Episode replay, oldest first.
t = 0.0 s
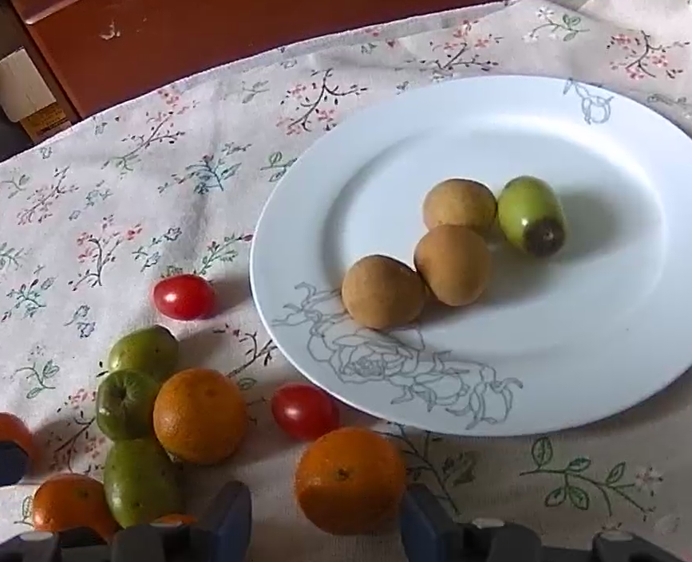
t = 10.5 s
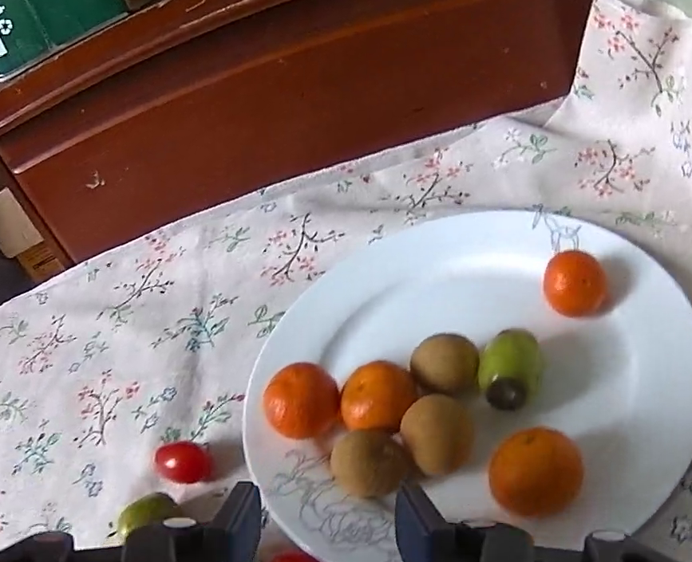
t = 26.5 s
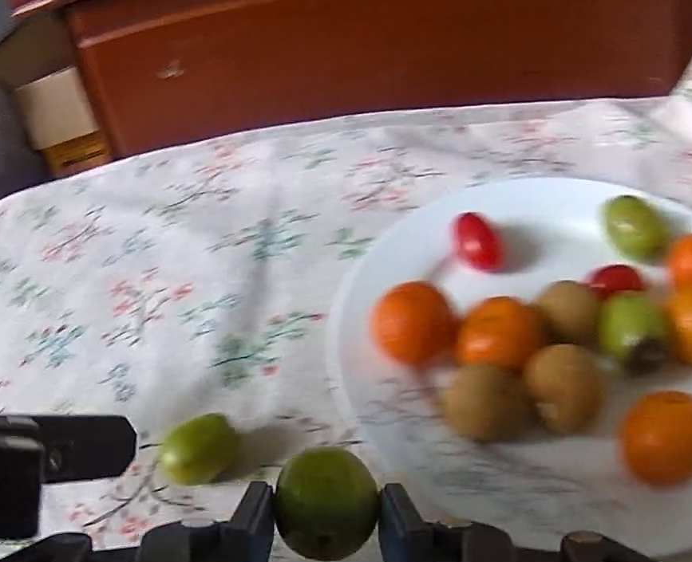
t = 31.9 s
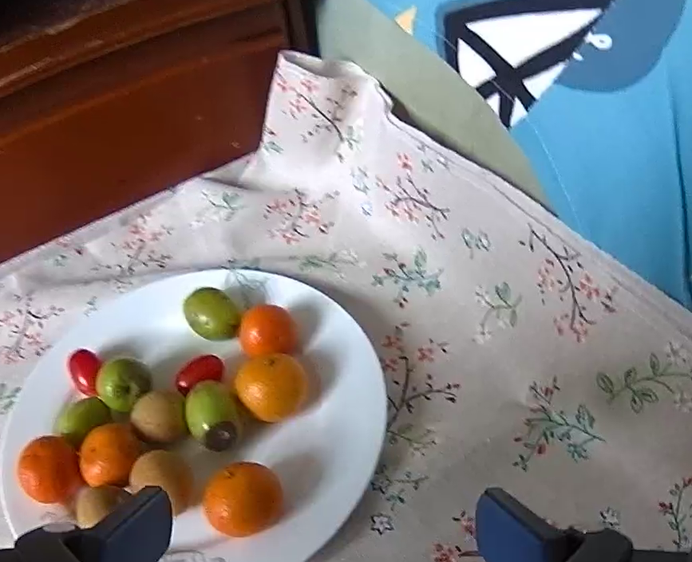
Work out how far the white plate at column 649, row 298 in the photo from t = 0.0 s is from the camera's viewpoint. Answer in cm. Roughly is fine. Approximately 20 centimetres.
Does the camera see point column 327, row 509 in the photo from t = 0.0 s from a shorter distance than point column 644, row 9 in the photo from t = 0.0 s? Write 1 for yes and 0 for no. 1
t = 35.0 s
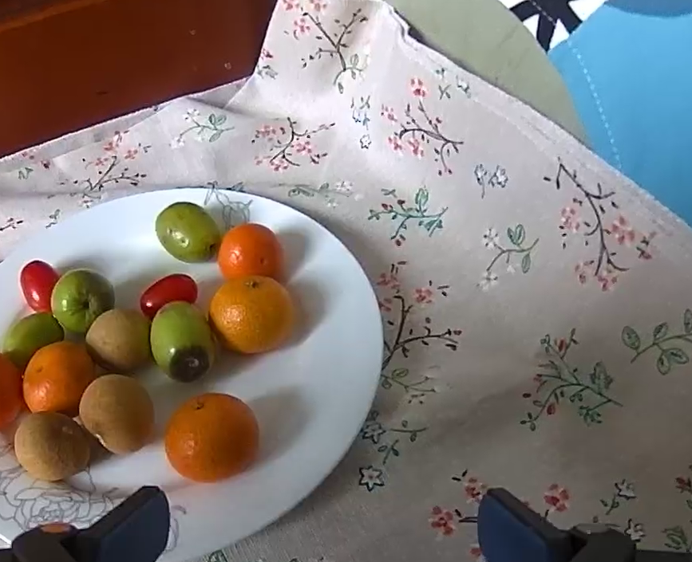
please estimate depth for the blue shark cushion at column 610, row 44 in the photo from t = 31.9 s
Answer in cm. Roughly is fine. Its depth is about 19 centimetres.
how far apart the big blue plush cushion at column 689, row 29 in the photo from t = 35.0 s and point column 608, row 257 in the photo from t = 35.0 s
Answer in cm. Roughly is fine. Approximately 10 centimetres.
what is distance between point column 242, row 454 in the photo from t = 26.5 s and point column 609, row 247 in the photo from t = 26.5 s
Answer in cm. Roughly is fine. Straight line: 19 centimetres.
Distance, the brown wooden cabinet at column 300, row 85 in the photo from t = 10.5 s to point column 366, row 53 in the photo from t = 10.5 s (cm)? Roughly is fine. approx 5 centimetres
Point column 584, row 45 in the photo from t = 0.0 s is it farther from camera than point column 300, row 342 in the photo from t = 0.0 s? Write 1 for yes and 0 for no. 1
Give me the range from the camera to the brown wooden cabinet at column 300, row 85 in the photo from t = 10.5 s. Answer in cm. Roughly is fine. Around 37 centimetres.
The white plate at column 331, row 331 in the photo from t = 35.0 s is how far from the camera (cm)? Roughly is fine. It's about 25 centimetres away.
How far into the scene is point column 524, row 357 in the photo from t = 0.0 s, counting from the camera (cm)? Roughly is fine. 20 centimetres, roughly.
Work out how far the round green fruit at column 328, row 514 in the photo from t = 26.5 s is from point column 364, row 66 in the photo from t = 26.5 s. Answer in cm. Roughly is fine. It comes to 31 centimetres.
